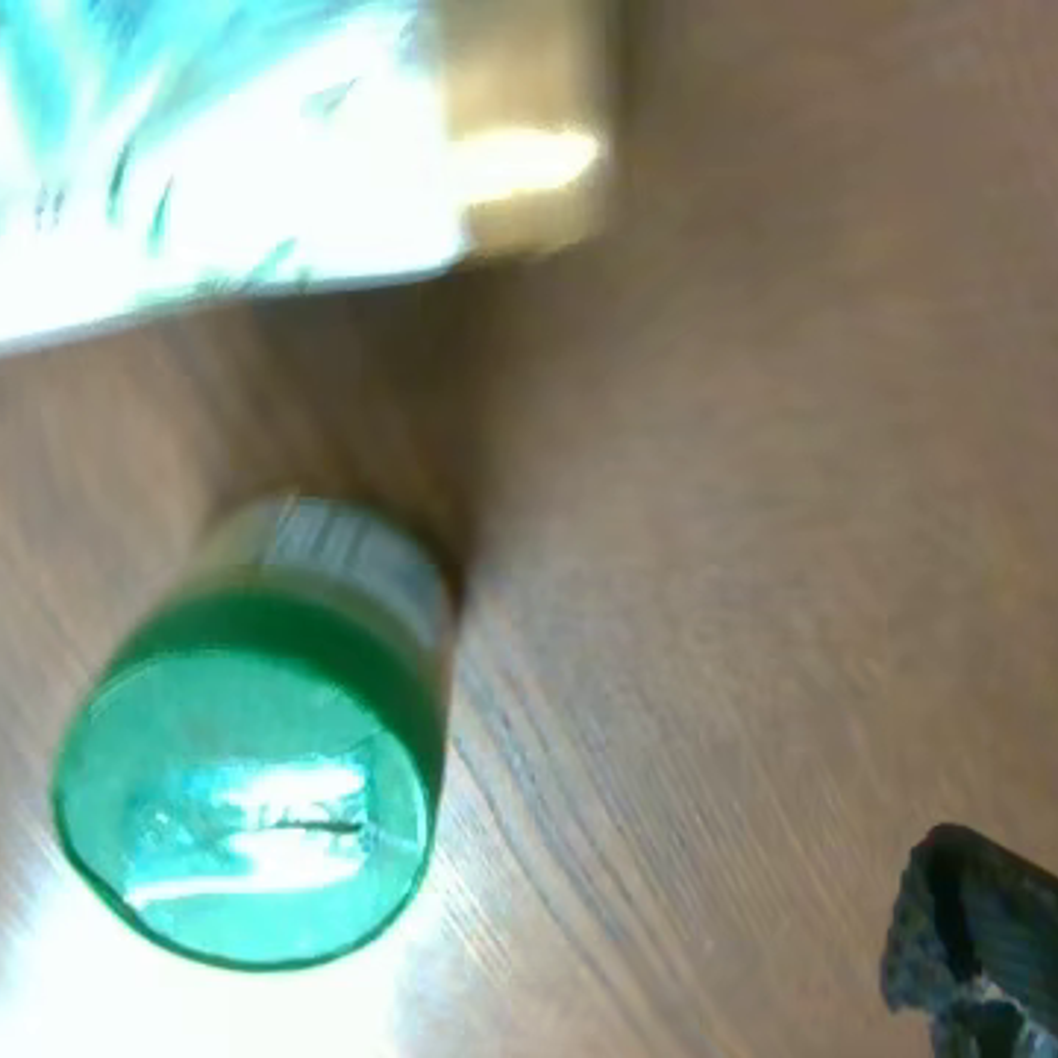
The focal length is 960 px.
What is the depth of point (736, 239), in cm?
20.3
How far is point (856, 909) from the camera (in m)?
0.256
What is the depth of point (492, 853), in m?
0.259
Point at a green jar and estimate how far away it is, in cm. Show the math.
Location: (251, 759)
Edge pixels: (130, 637), (431, 838)
Span in pixels = √((431 - 130)² + (838 - 637)²) = 362 px
True span ≈ 6.0 cm
Distance = focal length · true span / span in pixels = 960 · 6.0 / 362 = 15.9 cm
